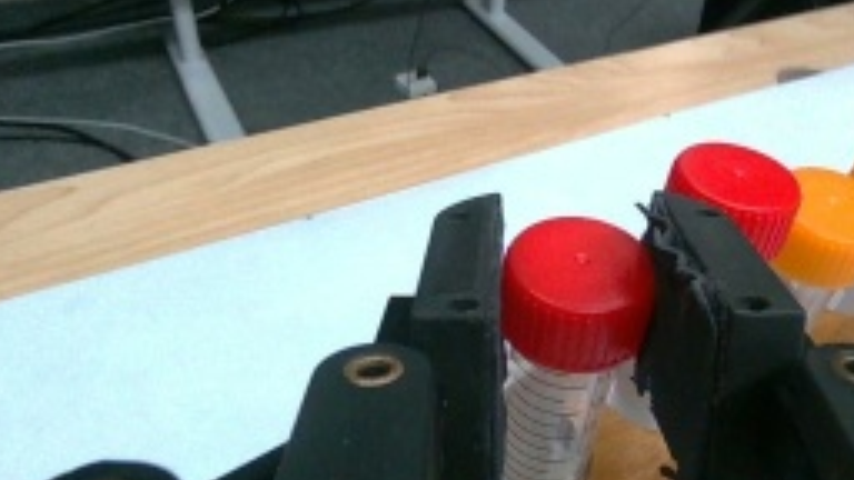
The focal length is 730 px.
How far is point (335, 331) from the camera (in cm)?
25.5
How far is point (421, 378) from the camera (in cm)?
6.7
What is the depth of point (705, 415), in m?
0.075
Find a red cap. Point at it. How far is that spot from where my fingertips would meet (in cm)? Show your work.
Where the fingertips would meet: at (568, 282), depth ~ 11.4 cm
Red cap: at (578, 275), depth ~ 8.8 cm
Ahead = object depth - fingertip depth = 8.8 - 11.4 = -2.6 cm
Right of the fingertips ~ -0.1 cm
Down from the fingertips ~ -0.3 cm
Total distance = sqrt(ahead**2 + right**2 + down**2) = sqrt((-2.6)**2 + (-0.1)**2 + (-0.3)**2) = 2.6 cm
